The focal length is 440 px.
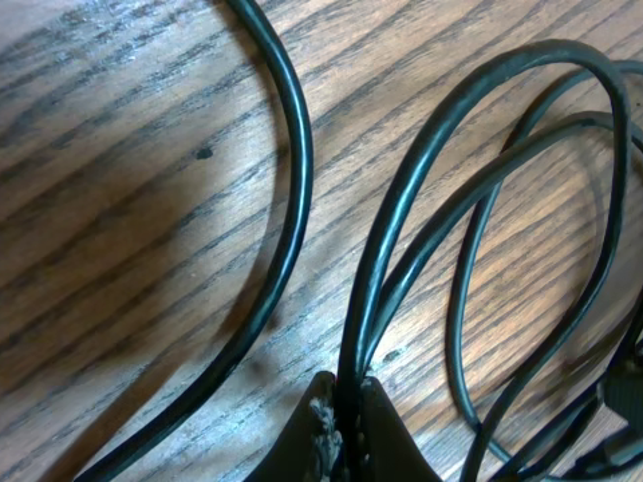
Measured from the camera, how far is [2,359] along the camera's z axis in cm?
8.8

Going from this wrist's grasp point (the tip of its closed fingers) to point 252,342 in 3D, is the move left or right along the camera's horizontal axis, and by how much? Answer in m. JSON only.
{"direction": "left", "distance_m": 0.023}

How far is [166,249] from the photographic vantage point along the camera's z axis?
0.317 ft

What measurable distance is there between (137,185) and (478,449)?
0.461ft

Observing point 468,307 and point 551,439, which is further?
point 551,439

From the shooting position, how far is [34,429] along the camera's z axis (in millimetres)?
93

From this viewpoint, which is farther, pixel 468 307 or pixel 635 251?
pixel 635 251

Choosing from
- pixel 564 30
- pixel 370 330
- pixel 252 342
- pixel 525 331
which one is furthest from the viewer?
pixel 525 331

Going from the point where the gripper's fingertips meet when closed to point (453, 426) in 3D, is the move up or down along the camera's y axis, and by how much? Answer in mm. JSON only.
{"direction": "down", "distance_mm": 30}

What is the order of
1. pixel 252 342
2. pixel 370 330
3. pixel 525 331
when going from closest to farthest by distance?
1. pixel 370 330
2. pixel 252 342
3. pixel 525 331

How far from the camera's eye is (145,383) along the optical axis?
0.330ft

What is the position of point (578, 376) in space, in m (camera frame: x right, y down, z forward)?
(0.108, 0.057, 0.174)

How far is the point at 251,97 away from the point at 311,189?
0.03 metres

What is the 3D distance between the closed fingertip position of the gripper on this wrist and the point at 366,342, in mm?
18

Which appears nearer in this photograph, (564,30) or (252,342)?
(252,342)

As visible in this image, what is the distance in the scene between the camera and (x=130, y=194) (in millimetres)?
91

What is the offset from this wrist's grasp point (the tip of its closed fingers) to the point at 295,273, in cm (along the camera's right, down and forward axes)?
(-1.3, -2.6, 1.5)

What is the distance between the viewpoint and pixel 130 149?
0.295 feet

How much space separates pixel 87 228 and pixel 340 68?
66mm

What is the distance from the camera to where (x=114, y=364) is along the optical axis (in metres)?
0.10

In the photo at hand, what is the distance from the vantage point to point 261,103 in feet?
0.32

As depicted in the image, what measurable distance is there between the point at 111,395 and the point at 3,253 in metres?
0.04

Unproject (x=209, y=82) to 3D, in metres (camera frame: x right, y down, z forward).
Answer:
(-0.023, -0.033, 0.093)

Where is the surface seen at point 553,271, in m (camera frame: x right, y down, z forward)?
(0.085, 0.011, 0.153)

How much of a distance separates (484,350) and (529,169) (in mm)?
63

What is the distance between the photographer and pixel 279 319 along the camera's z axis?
0.365ft

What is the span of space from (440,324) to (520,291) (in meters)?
0.04
